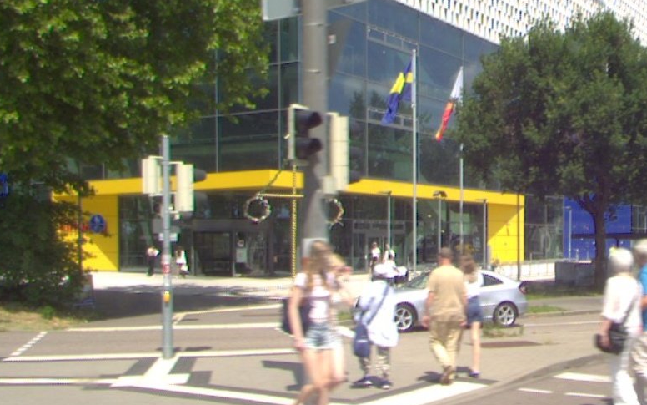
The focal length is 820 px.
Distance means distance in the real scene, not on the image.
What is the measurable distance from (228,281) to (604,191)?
18081 mm

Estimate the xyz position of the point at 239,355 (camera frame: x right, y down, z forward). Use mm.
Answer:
(-1350, 2474, 14250)

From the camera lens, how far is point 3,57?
2172 cm

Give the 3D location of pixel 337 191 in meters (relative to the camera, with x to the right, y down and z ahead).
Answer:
(0.18, -0.12, 9.26)

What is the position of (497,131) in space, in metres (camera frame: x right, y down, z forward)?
(7.05, -2.81, 32.77)

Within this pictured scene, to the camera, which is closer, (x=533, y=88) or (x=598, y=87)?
(x=598, y=87)

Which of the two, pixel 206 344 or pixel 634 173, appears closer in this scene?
pixel 206 344

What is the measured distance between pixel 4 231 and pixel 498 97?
61.0 ft

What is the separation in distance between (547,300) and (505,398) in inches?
759

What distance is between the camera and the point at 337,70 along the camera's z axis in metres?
9.38

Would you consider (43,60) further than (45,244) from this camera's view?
No

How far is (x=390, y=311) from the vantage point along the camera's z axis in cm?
1020

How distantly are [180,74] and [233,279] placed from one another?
18.4 meters

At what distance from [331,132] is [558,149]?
20.8 m

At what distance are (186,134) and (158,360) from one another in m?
12.4

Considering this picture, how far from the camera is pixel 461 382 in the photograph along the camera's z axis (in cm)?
1024

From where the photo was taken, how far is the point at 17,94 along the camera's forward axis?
21.4m

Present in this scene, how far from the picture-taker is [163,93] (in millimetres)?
24786

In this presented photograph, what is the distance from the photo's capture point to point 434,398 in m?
9.20

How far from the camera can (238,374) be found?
38.8ft

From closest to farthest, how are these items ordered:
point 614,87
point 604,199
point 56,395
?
point 56,395 < point 614,87 < point 604,199

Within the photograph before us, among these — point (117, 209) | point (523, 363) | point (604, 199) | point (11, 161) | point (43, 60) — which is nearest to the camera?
point (523, 363)

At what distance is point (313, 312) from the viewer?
7424 millimetres
